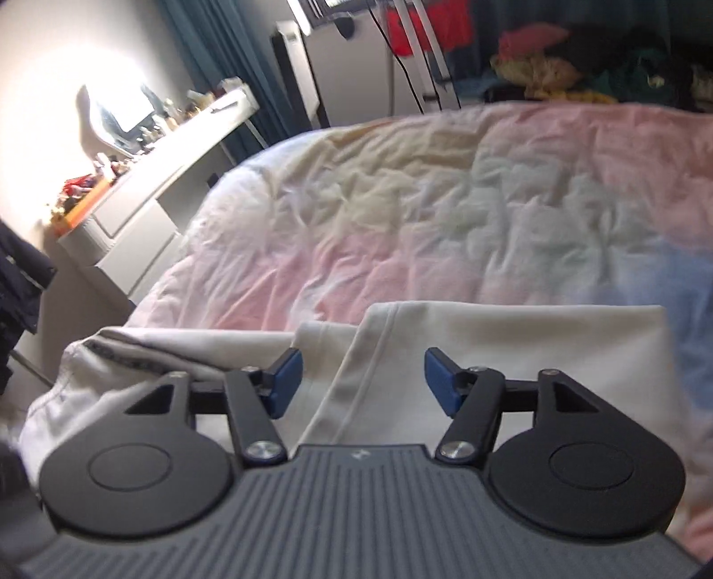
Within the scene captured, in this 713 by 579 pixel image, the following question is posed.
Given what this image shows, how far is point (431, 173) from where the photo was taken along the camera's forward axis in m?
0.411

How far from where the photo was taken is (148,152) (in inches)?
46.65

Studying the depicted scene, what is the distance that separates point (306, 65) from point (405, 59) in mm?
368

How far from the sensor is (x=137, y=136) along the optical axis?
133.9 cm

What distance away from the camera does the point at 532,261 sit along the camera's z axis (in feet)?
0.904

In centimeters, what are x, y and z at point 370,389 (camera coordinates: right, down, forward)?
(0.5, 7.5, 21.8)

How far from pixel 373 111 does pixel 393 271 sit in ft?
5.017

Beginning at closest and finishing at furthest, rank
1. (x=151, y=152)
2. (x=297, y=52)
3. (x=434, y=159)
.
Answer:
(x=434, y=159)
(x=297, y=52)
(x=151, y=152)

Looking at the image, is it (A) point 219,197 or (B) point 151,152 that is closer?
(A) point 219,197

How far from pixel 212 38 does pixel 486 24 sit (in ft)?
4.720

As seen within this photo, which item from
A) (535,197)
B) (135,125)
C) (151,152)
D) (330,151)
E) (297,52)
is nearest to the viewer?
(535,197)

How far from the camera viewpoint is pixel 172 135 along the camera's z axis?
3.865 feet

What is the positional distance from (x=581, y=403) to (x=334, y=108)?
186.3cm

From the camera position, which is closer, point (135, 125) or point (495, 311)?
point (495, 311)

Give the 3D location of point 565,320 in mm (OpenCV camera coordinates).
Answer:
(128, 26, 181)

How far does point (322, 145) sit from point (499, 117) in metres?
0.290

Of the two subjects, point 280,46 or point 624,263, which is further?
point 280,46

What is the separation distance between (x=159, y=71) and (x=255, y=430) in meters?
2.202

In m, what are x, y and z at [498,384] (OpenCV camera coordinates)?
(0.039, 0.030, 0.086)

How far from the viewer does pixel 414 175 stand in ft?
1.376

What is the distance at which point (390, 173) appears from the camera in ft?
1.442

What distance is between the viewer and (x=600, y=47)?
0.675 m

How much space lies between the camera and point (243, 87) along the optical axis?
1492 millimetres
